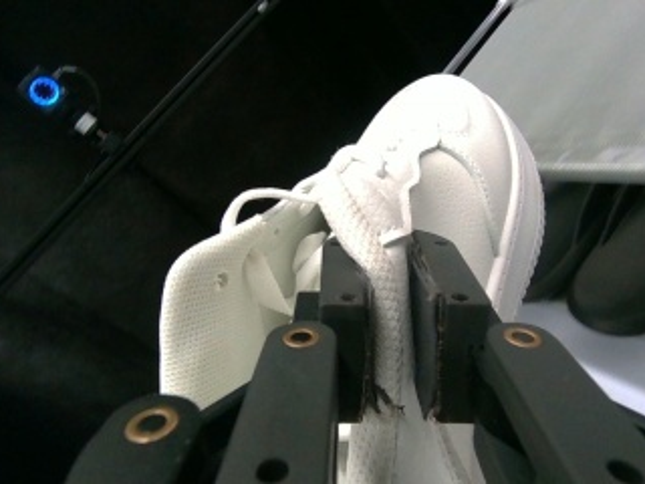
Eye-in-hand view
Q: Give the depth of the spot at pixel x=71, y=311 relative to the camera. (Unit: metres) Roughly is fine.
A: Depth: 1.17 m.
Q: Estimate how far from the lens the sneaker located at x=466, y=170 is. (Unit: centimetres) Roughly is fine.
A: About 15 cm from the camera.
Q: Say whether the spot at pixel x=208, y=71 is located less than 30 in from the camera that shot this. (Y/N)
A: N
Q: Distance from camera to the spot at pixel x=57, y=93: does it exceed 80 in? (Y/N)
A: N
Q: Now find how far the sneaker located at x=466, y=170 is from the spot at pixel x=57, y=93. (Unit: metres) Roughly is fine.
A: roughly 1.15 m
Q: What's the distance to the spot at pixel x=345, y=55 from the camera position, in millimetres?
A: Roughly 1273 mm.
